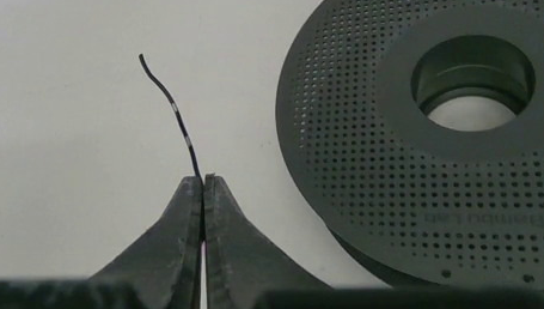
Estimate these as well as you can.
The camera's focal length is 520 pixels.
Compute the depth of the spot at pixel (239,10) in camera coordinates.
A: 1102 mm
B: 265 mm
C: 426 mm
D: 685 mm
C
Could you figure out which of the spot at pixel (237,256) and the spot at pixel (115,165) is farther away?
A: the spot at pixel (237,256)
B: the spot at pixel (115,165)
B
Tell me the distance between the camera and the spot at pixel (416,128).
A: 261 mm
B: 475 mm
A
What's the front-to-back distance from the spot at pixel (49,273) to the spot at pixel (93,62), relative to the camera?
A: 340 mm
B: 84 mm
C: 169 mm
B
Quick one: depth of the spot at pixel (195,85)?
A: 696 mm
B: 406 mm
B
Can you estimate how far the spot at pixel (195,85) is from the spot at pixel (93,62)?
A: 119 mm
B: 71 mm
A
